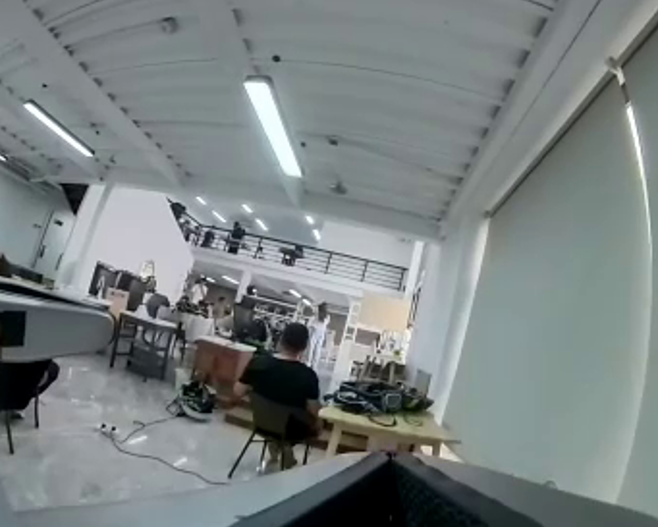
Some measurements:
(1) Between the surface at (552, 387) and the surface at (137, 392), what's closest to the camera?
Solution: surface at (552, 387)
(2) Between the surface at (417, 363) and the surface at (251, 309), what's closest to the camera?
Solution: surface at (417, 363)
(3) Between the surface at (421, 80) and the surface at (186, 136), what's closest to the camera?
Solution: surface at (421, 80)
(4) What's the camera depth reading for the surface at (350, 72)? [m]
Solution: 1.89
(5) How much distance lies between the surface at (137, 392) and the surface at (552, 387), point to point? [m]
Solution: 3.76
(6) How far is the surface at (417, 363) away from the surface at (186, 136)? [m]
Solution: 3.76
